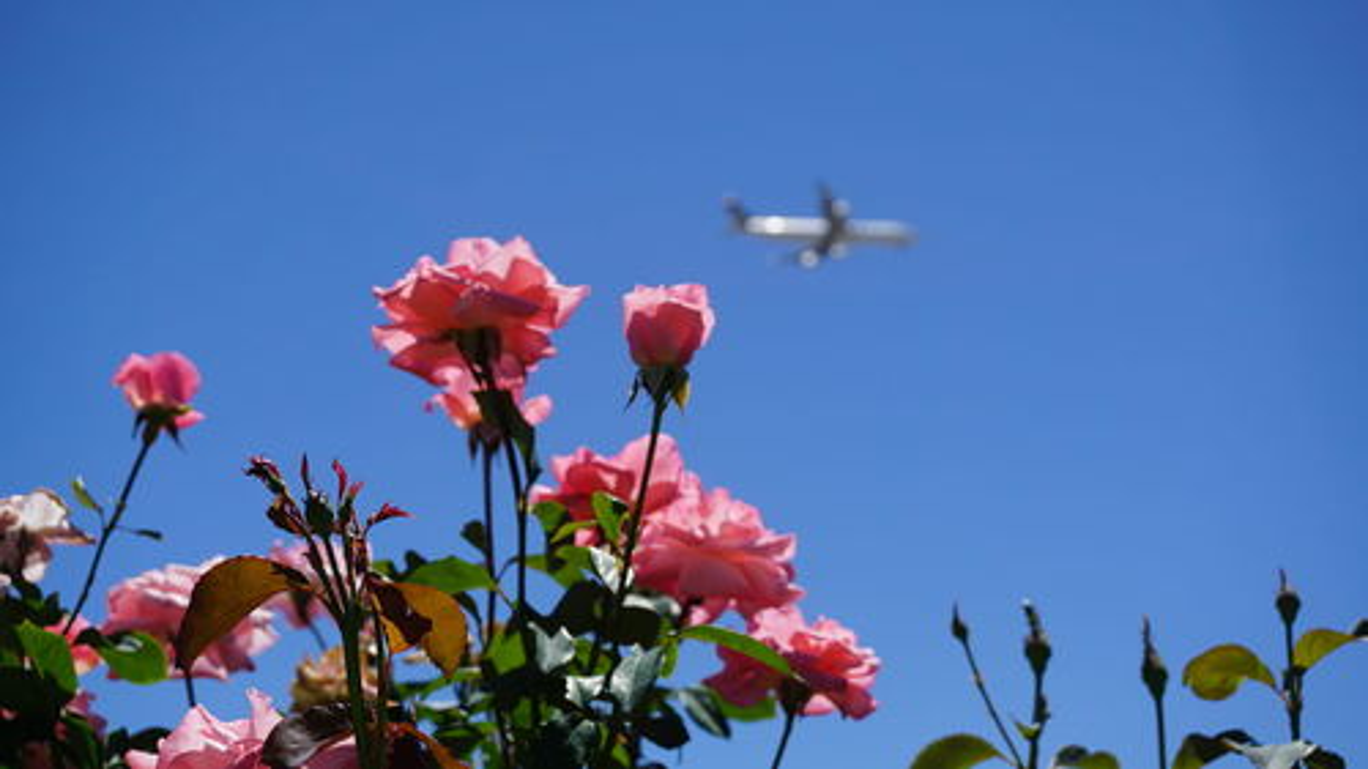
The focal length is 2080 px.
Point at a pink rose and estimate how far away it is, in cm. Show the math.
Position in the image: (474, 307)
Edge pixels: (373, 329), (586, 288)
Size in the image = sqrt((586 - 373)^2 + (329 - 288)^2) = 217 px
Physical size ≈ 11.1 cm
Distance = focal length * physical size / size in the image = 2080 * 11.1 / 217 = 106.4 cm
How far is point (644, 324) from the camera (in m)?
1.05
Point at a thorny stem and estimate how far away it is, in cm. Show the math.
Position in the image: (521, 559)
Edge pixels: (510, 431), (534, 721)
Size in the image = sqrt((534 - 510)^2 + (721 - 431)^2) = 291 px
Physical size ≈ 15.0 cm
Distance = focal length * physical size / size in the image = 2080 * 15.0 / 291 = 107.2 cm
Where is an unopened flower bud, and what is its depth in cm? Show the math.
Position in the image: (1153, 666)
Edge pixels: (1145, 619), (1158, 699)
Size in the image = sqrt((1158 - 1145)^2 + (699 - 619)^2) = 81 px
Physical size ≈ 3.6 cm
Distance = focal length * physical size / size in the image = 2080 * 3.6 / 81 = 92.4 cm
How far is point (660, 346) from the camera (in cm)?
104.5
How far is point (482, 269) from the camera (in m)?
1.06
